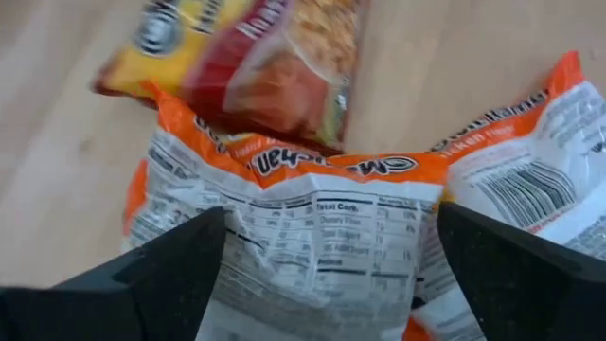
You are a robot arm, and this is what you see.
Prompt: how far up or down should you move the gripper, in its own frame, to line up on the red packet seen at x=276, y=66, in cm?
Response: 5 centimetres up

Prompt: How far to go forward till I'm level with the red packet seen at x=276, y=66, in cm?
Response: around 5 centimetres

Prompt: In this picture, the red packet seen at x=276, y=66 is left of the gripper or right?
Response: left

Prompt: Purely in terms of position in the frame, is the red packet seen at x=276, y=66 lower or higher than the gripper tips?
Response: higher

